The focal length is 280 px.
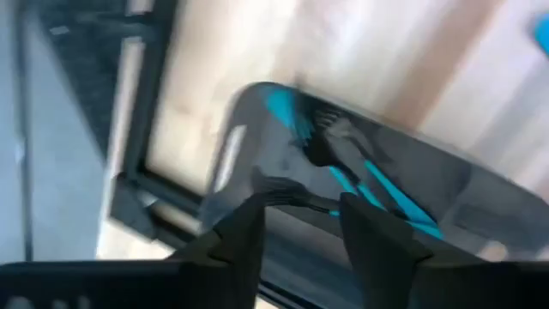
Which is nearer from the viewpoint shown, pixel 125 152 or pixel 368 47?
pixel 368 47

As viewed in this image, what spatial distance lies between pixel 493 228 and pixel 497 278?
0.252m

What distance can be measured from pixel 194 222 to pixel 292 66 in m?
0.204

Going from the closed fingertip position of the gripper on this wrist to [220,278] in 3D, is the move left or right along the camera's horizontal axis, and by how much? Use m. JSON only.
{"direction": "left", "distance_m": 0.021}

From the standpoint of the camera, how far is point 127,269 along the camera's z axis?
3.5cm

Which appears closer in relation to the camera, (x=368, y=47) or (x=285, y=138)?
(x=368, y=47)

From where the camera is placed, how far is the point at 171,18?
0.787ft

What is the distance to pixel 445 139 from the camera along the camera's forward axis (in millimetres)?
222

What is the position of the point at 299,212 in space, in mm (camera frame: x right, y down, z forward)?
(22, 54, 272)

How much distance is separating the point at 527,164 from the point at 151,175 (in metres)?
0.346

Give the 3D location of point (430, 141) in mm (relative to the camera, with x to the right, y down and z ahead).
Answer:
(125, -13, 226)

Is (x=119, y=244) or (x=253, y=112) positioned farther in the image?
(x=119, y=244)

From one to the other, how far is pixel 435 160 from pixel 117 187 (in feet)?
1.040

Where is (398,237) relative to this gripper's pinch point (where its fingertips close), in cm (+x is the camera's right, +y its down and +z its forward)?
(2.0, 0.1, -4.0)

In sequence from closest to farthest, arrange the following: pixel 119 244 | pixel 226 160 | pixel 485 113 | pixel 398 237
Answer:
pixel 398 237, pixel 485 113, pixel 226 160, pixel 119 244

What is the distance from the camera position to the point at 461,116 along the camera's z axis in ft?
0.701

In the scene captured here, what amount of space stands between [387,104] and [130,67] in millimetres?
233

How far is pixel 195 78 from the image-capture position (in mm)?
262

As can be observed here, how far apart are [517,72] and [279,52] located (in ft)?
0.577

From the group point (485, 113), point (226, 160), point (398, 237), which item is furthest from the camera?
point (226, 160)

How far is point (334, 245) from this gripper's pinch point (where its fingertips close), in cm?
18.7

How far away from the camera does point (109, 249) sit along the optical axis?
380mm

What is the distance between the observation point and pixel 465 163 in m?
0.224

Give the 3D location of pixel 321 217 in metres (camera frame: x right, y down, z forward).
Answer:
(0.042, 0.058, 0.267)

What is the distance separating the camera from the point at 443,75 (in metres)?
0.208

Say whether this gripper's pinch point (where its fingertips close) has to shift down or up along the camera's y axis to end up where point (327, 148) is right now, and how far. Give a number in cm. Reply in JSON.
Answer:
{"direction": "up", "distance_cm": 2.7}

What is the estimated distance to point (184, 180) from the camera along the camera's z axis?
30.4 centimetres
